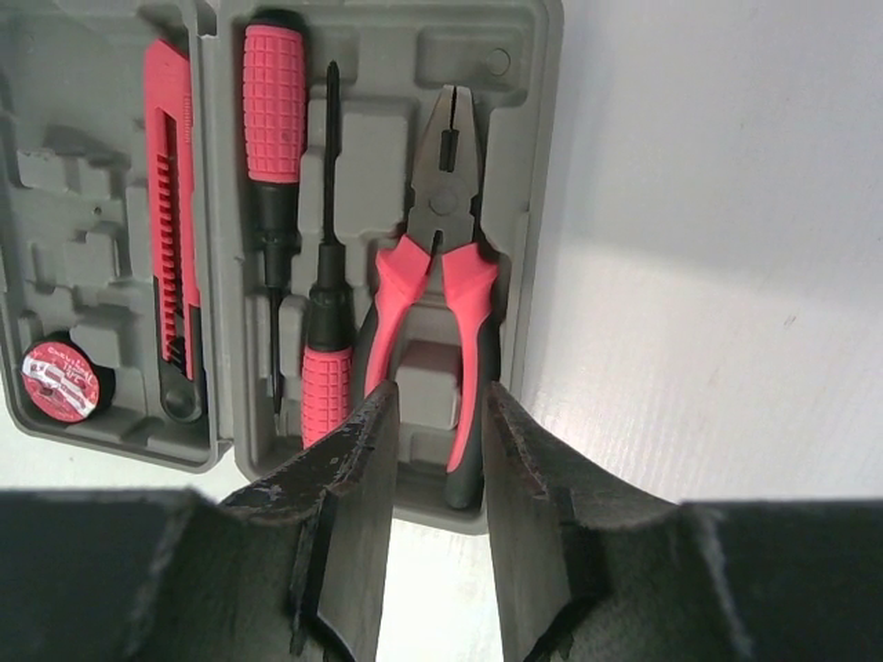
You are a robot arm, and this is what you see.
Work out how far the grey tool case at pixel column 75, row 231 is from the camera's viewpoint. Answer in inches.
9.6
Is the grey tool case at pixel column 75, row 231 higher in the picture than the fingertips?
yes
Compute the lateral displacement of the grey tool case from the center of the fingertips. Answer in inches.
left: 6.6
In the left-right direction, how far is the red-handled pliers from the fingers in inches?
right: 0.1
